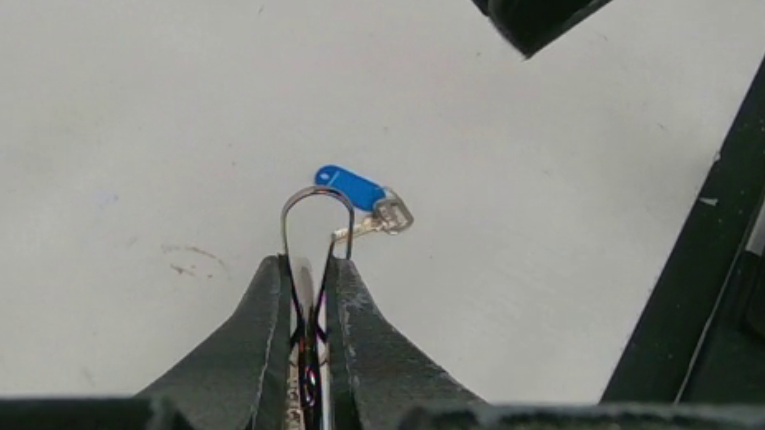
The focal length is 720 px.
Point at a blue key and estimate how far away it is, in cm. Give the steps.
Position in the image: (338, 178)
Opposite edges: (317, 171), (376, 200)
Size in pixels = sqrt((376 - 317)**2 + (200 - 171)**2) = 66 px
Real size ~ 4.3 cm
Depth = focal length * real size / size in pixels = 720 * 4.3 / 66 = 46.9 cm
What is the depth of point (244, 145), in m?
0.479
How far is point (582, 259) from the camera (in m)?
0.432
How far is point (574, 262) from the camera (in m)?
0.431
